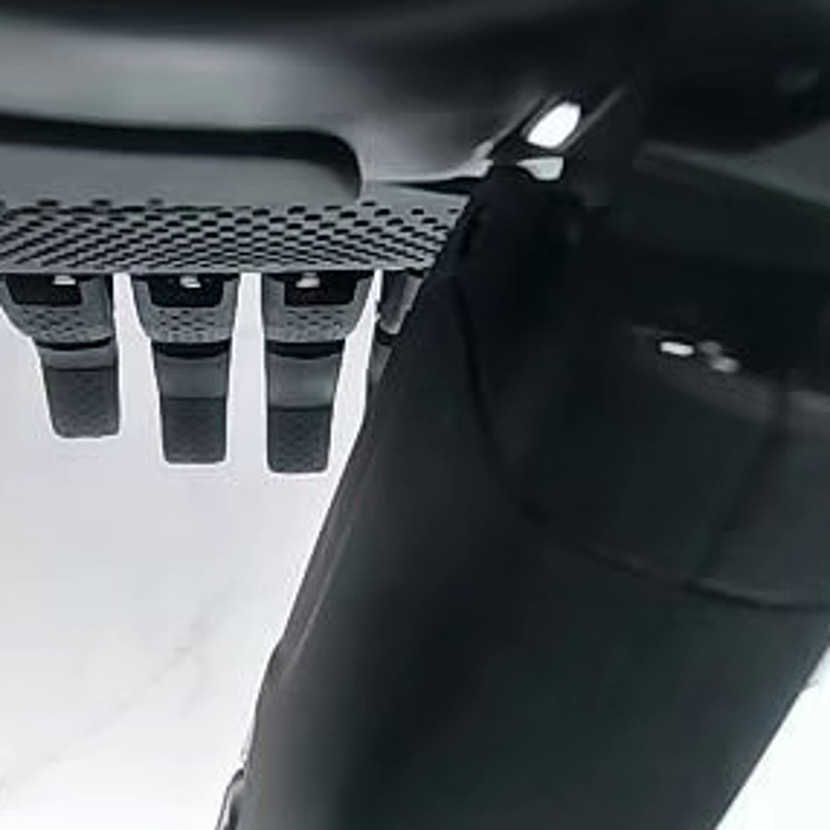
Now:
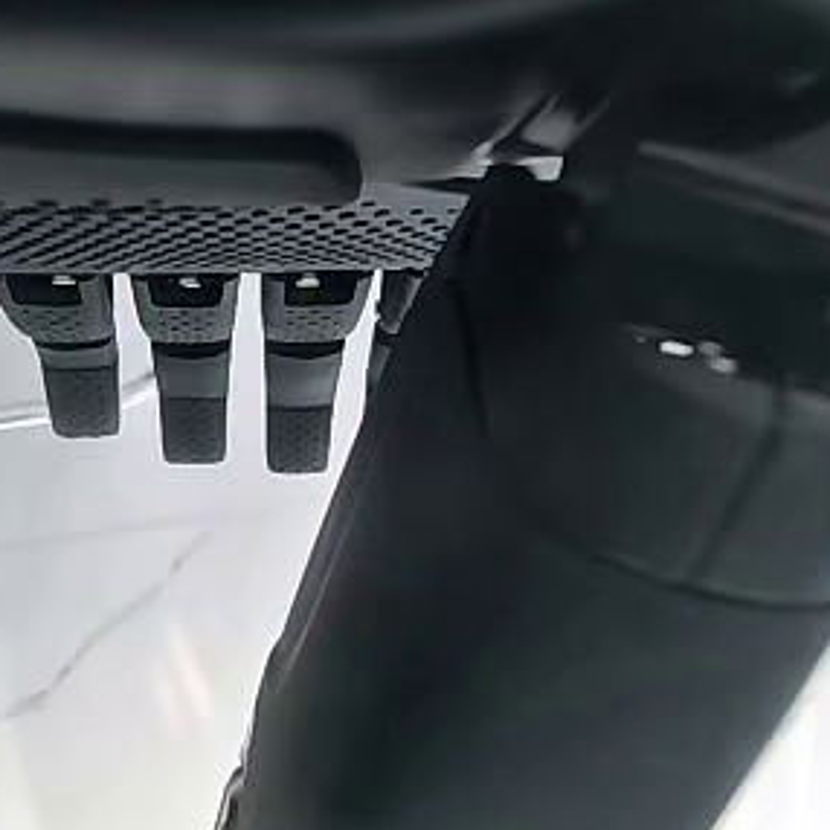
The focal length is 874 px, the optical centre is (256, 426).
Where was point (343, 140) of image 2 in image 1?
on the gripper
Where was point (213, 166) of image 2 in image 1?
on the gripper
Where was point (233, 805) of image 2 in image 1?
on the gripper
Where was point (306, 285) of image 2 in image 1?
on the gripper
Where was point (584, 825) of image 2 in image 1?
on the gripper
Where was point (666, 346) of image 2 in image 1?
on the gripper
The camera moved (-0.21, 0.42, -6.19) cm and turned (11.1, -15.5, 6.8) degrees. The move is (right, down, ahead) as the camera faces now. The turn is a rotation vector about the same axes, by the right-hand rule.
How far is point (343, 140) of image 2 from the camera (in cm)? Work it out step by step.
In image 1: it moves with the camera, so can't triangulate
Depth by eye ~ 6.3 cm
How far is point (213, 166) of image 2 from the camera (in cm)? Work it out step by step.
In image 1: it moves with the camera, so can't triangulate
Depth by eye ~ 6.5 cm
